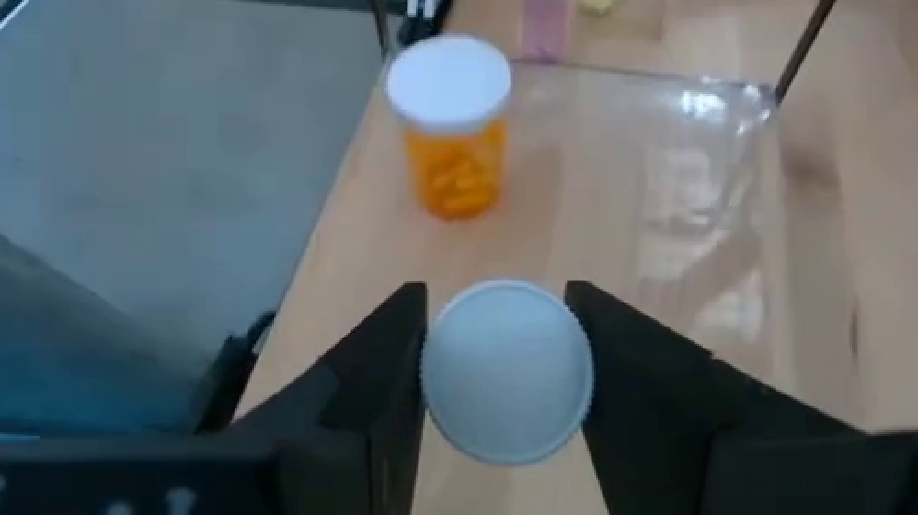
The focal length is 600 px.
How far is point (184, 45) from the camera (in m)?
1.74
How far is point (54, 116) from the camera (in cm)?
159.4
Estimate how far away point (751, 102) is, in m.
0.29
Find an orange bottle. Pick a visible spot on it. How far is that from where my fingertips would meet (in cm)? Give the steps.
Where the fingertips would meet: pixel (510, 307), depth: about 10.9 cm
Orange bottle: pixel (449, 70), depth: about 22.0 cm
Ahead = object depth - fingertip depth = 22.0 - 10.9 = 11.1 cm
Right of the fingertips: about -1.2 cm
Down from the fingertips: about -6.9 cm
Straight-line distance = sqrt(ahead^2 + right^2 + down^2) = sqrt(11.1^2 + (-1.2)^2 + (-6.9)^2) = 13.1 cm
